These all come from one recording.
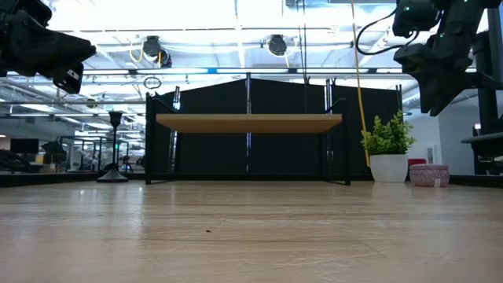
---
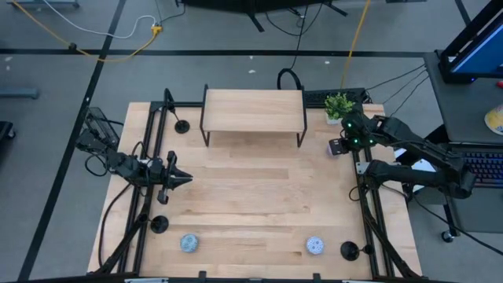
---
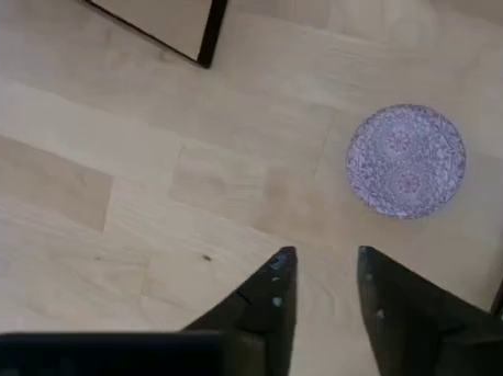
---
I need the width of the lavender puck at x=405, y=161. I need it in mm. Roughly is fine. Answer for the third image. about 60 mm
